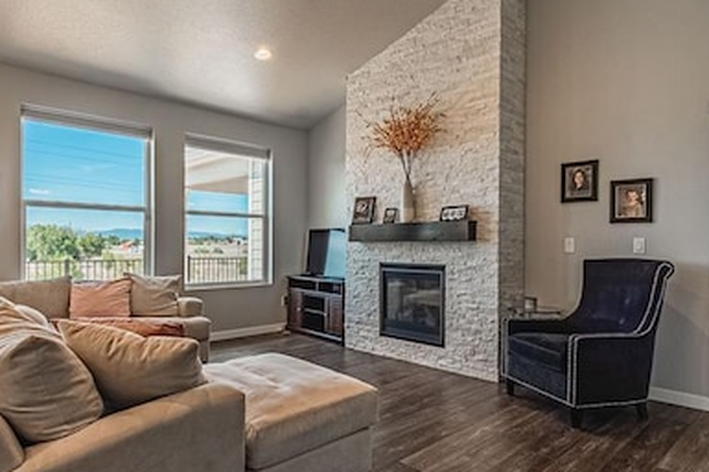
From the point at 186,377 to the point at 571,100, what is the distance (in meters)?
3.87

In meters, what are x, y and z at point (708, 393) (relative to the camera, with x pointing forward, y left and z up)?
(3.46, -2.50, -1.12)

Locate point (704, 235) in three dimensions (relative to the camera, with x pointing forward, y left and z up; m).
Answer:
(3.49, -2.49, 0.00)

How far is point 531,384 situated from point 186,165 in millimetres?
4320

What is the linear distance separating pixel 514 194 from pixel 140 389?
11.7 feet

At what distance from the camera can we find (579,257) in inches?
163

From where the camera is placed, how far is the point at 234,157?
6.20 metres

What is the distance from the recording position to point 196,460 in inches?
67.5

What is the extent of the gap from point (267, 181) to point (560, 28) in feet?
12.5

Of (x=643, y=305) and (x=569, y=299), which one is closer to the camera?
(x=643, y=305)

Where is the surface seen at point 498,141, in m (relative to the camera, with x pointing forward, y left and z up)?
(4.21, -1.23, 0.81)

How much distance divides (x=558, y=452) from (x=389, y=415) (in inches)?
42.2

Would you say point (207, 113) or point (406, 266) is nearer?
point (406, 266)

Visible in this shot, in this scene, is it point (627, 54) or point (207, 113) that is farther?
point (207, 113)

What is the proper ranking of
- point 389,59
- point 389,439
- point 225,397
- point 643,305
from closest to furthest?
point 225,397 < point 389,439 < point 643,305 < point 389,59

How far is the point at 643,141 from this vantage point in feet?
12.5

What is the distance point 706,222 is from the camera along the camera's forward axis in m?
3.48

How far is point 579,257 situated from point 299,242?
12.1ft

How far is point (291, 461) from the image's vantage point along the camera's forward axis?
2.03 meters

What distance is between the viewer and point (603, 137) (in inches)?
159

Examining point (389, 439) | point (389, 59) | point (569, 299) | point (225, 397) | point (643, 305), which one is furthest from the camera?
point (389, 59)

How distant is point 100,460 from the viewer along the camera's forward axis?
1.50 meters

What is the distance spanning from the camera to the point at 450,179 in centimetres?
458
